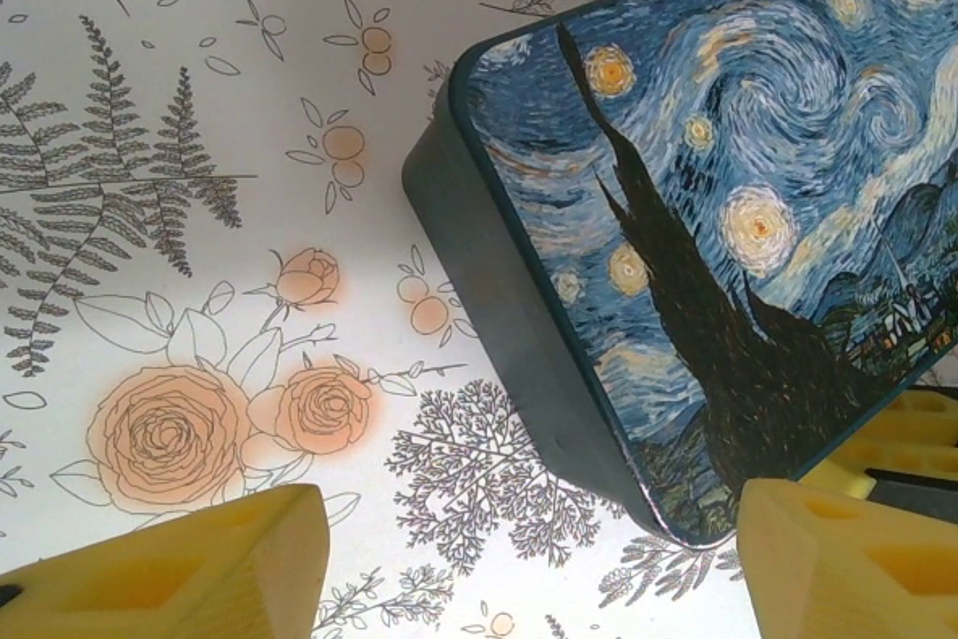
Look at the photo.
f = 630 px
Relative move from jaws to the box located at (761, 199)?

right by 2.3 in, up by 0.8 in, forward by 3.3 in

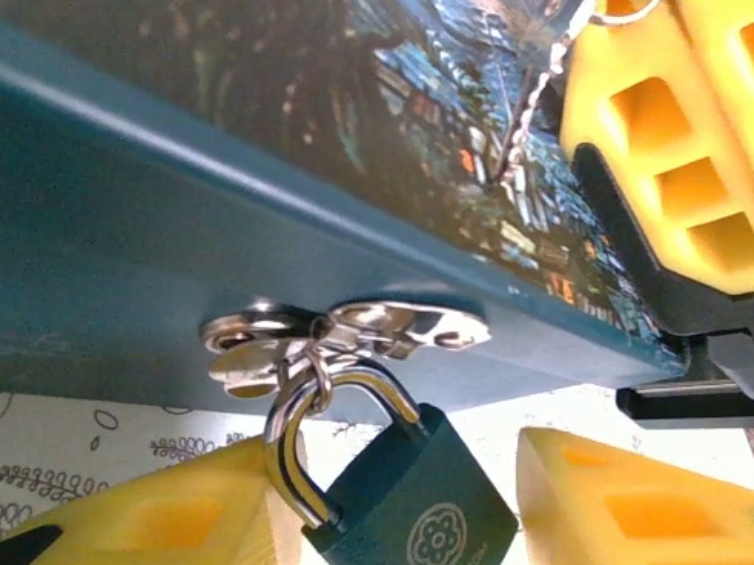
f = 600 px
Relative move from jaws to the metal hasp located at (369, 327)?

left by 0.2 in, up by 1.3 in, back by 0.6 in

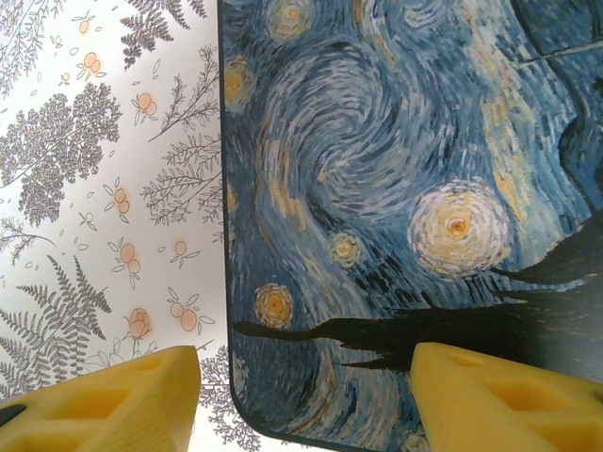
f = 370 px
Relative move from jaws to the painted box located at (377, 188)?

right by 0.7 in, up by 1.5 in, forward by 1.0 in

